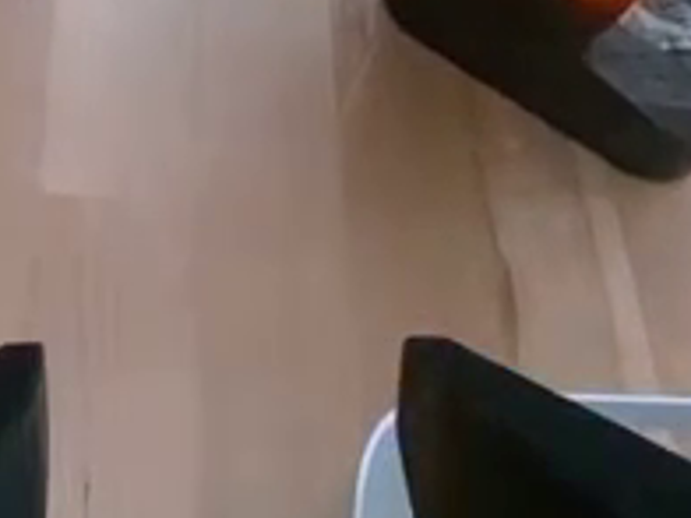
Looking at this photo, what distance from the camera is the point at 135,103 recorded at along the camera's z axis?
13.70 inches

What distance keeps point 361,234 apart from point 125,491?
0.369 feet

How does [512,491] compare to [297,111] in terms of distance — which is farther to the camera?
[297,111]

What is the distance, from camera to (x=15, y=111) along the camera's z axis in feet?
1.082

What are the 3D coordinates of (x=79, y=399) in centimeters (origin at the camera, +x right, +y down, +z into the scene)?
(-6.9, 3.7, 29.2)

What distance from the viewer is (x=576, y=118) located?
1.301 feet

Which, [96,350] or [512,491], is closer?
[512,491]

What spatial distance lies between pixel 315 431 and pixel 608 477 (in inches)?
9.23

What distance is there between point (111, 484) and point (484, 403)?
206 mm

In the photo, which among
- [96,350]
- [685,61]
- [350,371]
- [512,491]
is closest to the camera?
[512,491]

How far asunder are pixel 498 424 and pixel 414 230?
0.272 meters

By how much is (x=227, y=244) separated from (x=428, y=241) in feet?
0.213

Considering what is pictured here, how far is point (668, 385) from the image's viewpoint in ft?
1.204

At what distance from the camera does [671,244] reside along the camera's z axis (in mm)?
398

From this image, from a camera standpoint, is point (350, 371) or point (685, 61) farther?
point (685, 61)

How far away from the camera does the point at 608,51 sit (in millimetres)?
372

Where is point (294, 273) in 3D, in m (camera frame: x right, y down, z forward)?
(-0.016, 0.004, 0.338)

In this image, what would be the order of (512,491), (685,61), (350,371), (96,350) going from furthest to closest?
(685,61) → (350,371) → (96,350) → (512,491)

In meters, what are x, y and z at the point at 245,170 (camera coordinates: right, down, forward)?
(-0.031, -0.027, 0.350)

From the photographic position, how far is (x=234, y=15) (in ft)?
1.253

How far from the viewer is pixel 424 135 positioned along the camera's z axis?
38.5cm

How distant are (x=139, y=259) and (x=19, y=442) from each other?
23.9 centimetres

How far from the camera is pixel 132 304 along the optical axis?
0.312 metres
